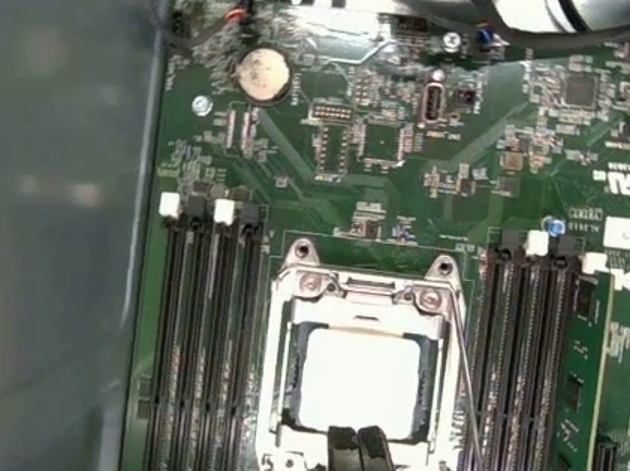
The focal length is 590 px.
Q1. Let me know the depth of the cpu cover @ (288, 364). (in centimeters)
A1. About 23.2 centimeters from the camera.

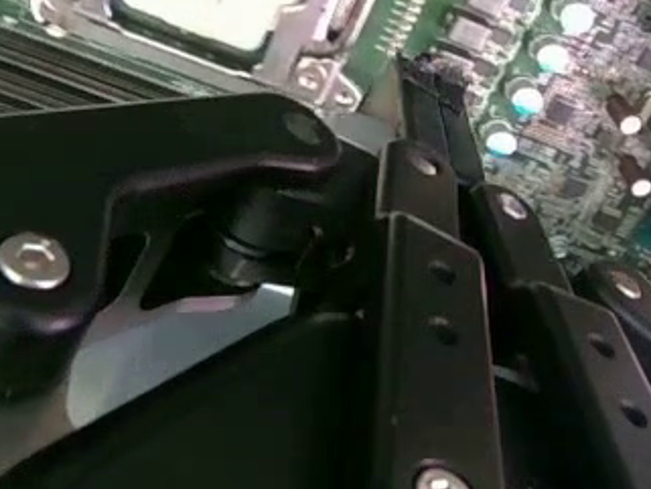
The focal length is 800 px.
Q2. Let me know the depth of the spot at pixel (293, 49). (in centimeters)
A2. About 20.9 centimeters from the camera.

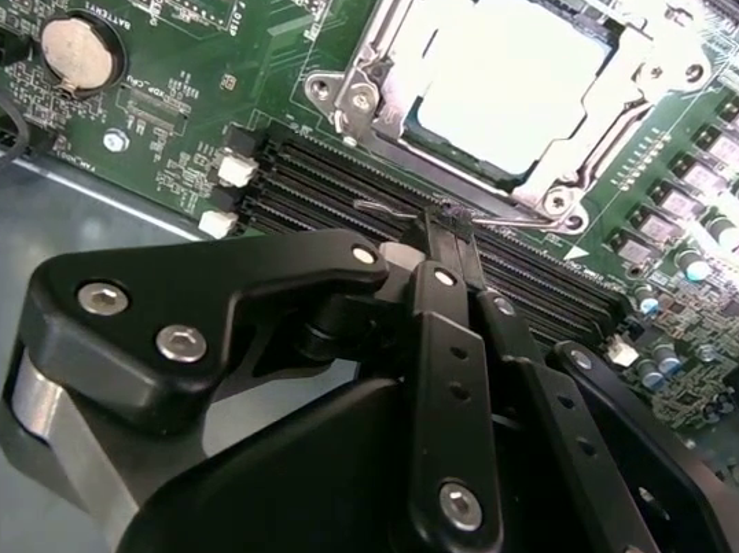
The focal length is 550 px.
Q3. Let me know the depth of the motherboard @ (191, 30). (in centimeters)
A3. About 15.9 centimeters from the camera.

